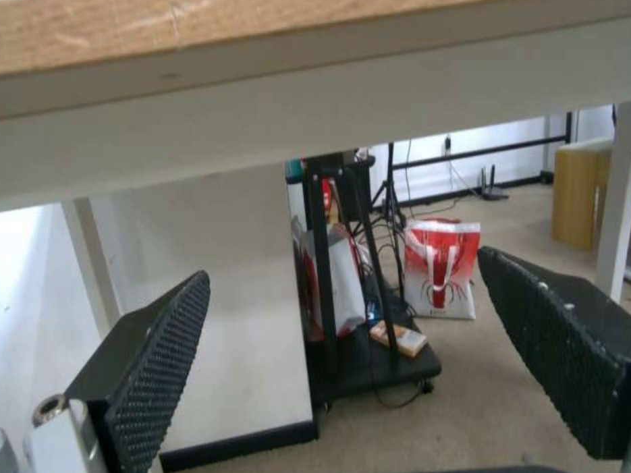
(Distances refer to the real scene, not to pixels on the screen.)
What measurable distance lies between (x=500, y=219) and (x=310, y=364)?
76.44 inches

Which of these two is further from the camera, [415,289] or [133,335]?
[415,289]

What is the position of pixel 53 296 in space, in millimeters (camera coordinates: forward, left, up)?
(828, 670, -115)

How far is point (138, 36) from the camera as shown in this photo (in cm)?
13.7

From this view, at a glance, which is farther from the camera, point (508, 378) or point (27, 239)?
point (508, 378)

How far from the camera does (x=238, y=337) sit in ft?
2.941

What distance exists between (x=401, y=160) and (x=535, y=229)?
1.172 metres

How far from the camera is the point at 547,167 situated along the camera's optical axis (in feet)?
10.095

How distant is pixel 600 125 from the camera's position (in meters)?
2.706

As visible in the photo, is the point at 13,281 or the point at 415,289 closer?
the point at 13,281

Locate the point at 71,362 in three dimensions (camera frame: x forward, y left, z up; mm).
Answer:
(866, 653, -254)

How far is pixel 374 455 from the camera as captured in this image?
905mm

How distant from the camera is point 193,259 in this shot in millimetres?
840

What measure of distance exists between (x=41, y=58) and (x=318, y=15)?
11.7 cm

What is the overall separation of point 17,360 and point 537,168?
3781 mm

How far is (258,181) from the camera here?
2.693 feet

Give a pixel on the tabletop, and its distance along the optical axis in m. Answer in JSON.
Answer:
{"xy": [260, 36], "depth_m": 0.143}

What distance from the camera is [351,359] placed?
113.2 cm
